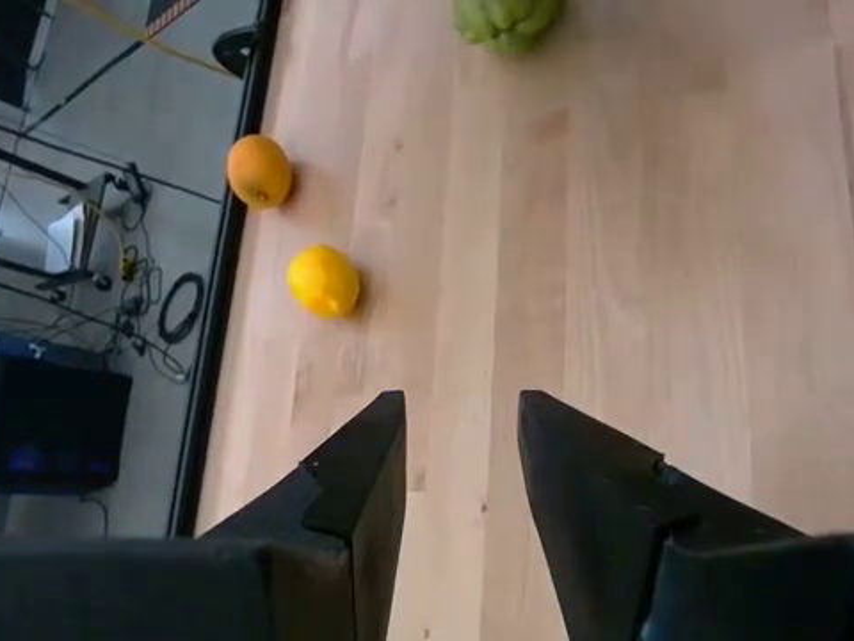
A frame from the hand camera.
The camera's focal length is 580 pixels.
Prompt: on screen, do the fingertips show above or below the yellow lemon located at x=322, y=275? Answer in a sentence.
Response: In the photo, the fingertips are below the yellow lemon located at x=322, y=275.

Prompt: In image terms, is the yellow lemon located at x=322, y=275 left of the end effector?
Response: Yes.

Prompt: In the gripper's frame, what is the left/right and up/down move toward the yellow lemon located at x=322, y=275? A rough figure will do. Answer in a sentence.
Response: Move 3 inches to the left and 2 inches down.

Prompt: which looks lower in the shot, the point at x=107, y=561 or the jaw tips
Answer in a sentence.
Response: In the shot, the point at x=107, y=561 appears lower than the jaw tips.

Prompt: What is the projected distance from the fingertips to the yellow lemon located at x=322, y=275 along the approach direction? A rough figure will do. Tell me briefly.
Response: Close to 12 inches.

